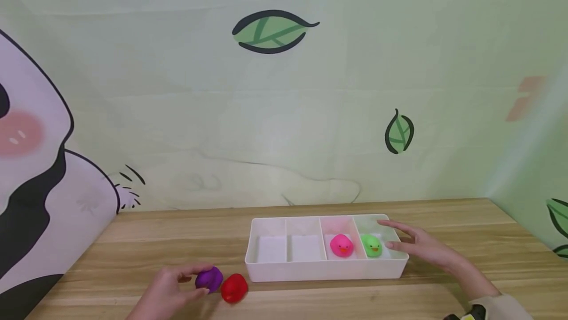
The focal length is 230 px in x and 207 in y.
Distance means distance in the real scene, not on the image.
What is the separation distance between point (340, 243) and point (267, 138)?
28.1 cm

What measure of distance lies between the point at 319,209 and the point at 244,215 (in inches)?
8.01

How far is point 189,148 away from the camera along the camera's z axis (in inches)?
19.92

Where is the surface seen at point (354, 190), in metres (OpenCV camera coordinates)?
(0.173, 0.086, 0.595)

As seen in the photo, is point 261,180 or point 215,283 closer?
point 215,283

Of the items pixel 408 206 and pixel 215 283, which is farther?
pixel 408 206

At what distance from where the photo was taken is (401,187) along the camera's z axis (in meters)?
0.590

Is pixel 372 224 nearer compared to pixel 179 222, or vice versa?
pixel 372 224

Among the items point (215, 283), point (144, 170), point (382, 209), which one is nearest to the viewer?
point (215, 283)

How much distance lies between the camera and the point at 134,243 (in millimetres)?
533

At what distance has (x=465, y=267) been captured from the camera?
13.97 inches

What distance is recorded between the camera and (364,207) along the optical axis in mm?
609

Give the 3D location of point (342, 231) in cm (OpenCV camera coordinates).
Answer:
(12.0, 17.5, 50.6)

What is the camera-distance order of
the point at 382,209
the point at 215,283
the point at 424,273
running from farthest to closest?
the point at 382,209 → the point at 424,273 → the point at 215,283

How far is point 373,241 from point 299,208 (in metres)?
0.217

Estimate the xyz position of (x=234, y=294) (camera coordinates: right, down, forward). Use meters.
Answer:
(-0.092, 0.255, 0.394)

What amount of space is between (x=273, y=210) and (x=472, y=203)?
0.516 metres

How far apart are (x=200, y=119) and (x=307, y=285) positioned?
1.356ft

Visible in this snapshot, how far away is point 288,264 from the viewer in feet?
1.406

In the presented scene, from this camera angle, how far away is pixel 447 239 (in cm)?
50.6

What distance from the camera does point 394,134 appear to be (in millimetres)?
494

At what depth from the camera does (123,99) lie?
0.425 metres

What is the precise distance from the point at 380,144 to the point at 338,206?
8.83 inches
